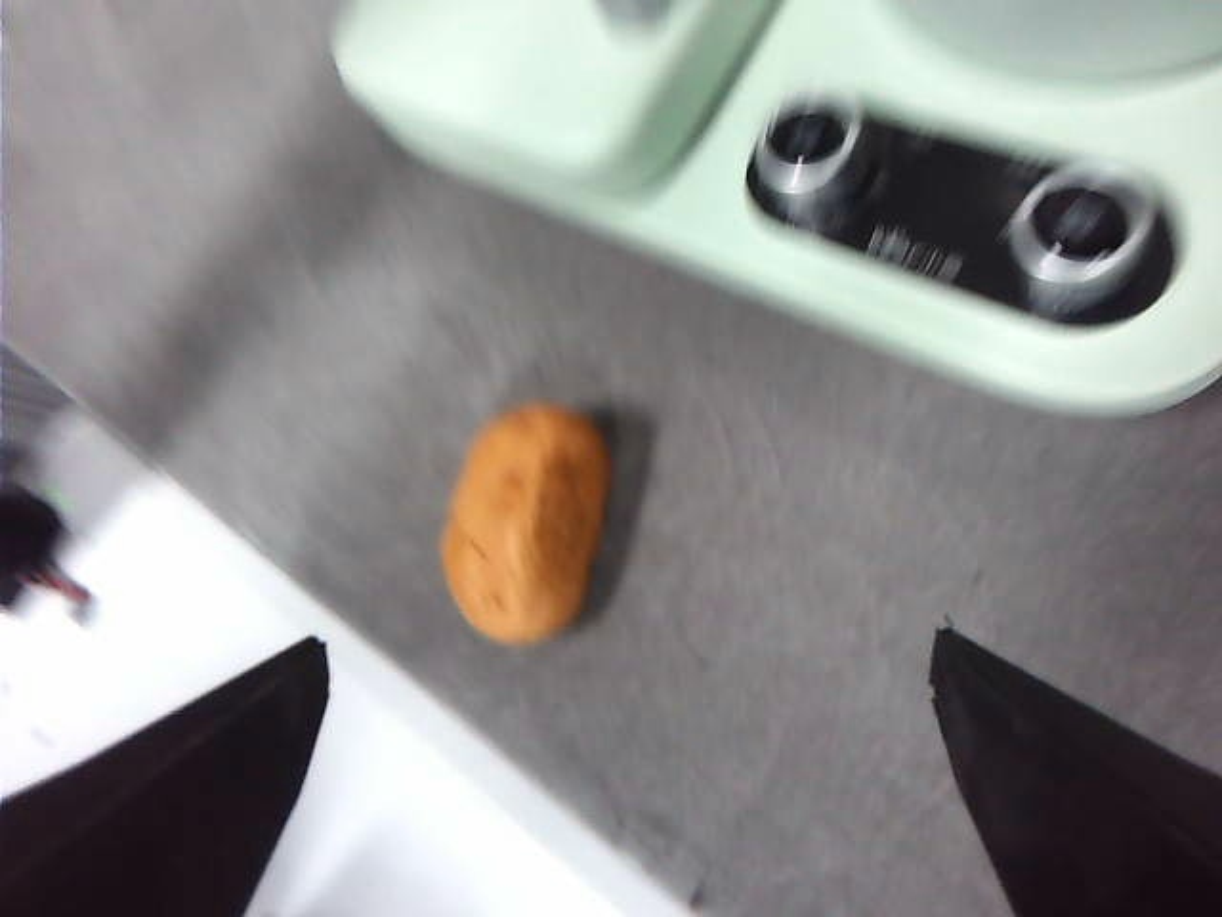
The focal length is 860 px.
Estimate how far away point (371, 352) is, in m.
0.426
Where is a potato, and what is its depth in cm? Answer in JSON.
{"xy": [520, 539], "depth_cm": 31.0}
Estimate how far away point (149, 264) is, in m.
0.512
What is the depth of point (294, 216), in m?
0.473
